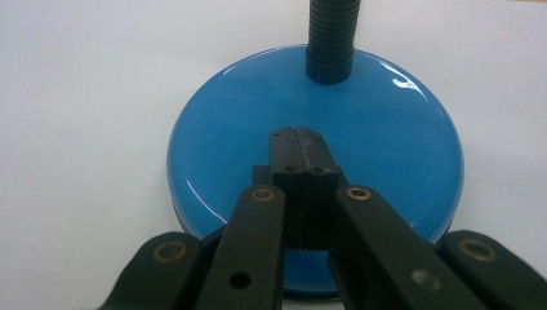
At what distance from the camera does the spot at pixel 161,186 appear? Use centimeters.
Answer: 14.5
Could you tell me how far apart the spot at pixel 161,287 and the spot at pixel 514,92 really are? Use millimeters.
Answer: 214
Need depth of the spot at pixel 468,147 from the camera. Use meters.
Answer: 0.148
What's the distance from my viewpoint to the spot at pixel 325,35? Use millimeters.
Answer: 129
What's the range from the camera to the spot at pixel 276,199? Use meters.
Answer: 0.071
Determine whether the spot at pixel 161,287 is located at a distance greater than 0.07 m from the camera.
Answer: no
